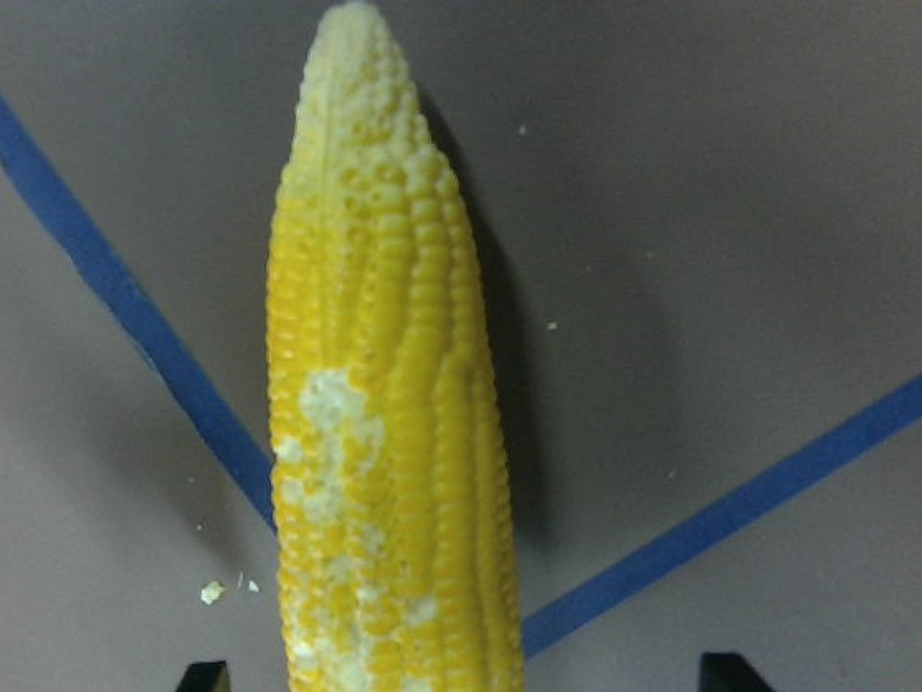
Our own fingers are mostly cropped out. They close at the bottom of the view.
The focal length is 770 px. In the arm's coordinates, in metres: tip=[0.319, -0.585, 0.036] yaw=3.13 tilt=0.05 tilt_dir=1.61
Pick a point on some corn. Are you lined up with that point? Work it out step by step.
Corn: pixel (397, 578)
Where the gripper would land: (458, 674)
Offset right in the picture ≈ -0.011 m
Offset up in the picture ≈ 0.027 m
Picture right, in the arm's axes = (cos(yaw), sin(yaw)) = (cos(3.13), sin(3.13)) = (-1.000, 0.012)
Picture up, in the arm's axes = (-sin(yaw), cos(yaw)) = (-0.012, -1.000)
Move = offset right · picture right + offset up · picture up = -0.011 · (-1.000, 0.012) + 0.027 · (-0.012, -1.000) = (0.011, -0.027) m
Target = tip + move = (0.319, -0.585) + (0.011, -0.027) = (0.330, -0.612) m
Distance to move = √(0.011² + (-0.027)²) = 0.029 m
Lined up (within 0.02 m)? 0.029 ≥ 0.02, so no
